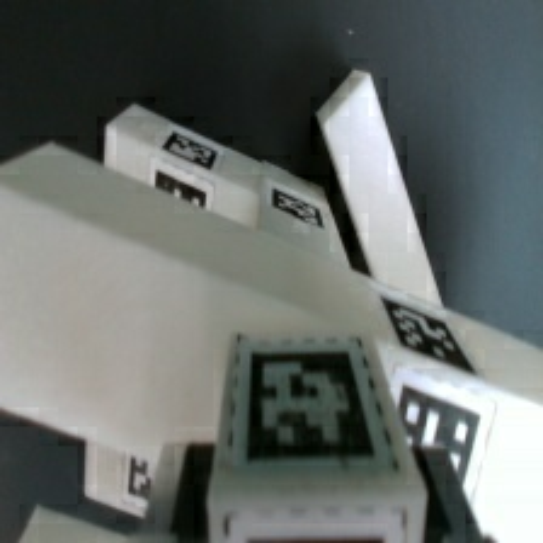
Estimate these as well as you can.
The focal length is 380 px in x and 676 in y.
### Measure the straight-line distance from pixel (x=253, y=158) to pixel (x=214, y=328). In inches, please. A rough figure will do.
about 4 inches

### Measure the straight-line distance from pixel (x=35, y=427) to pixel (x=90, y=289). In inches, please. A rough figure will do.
about 6 inches

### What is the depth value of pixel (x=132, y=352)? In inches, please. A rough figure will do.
about 3 inches

